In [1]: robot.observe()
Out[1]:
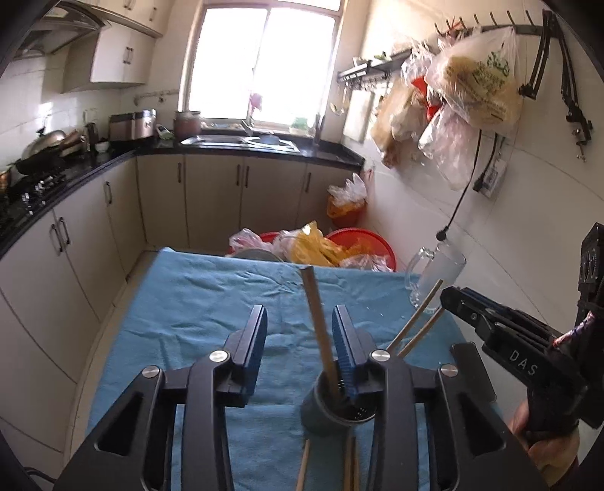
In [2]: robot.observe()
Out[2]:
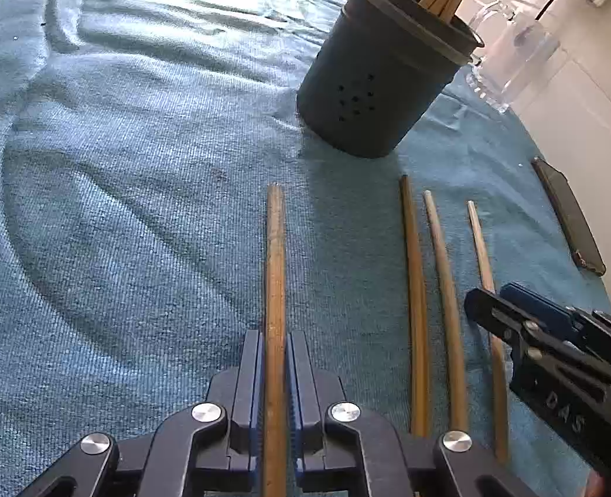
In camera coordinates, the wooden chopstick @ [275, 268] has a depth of 148 mm.
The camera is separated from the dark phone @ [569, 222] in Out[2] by 338 mm.
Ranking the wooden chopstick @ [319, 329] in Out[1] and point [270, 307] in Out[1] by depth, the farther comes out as point [270, 307] in Out[1].
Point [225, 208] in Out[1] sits 1410 mm from the camera.
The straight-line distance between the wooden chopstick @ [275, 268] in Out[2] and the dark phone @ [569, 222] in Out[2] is 377 mm.
